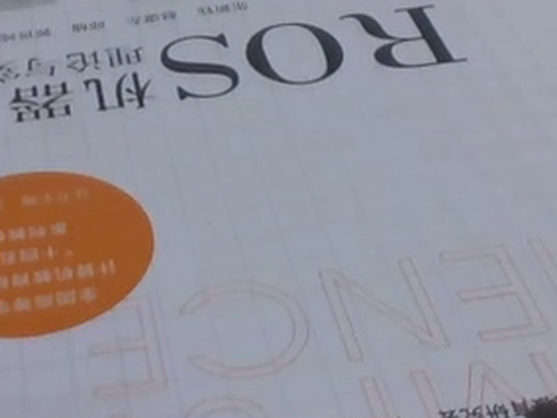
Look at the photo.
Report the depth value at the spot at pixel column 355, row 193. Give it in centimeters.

25.1

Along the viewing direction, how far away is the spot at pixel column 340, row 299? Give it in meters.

0.226

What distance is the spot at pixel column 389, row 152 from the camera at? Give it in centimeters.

26.2

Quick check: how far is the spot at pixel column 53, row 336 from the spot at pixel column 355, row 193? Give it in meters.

0.072

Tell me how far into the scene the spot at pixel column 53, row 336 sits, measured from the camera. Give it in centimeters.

21.8

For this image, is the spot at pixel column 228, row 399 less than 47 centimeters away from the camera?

Yes.

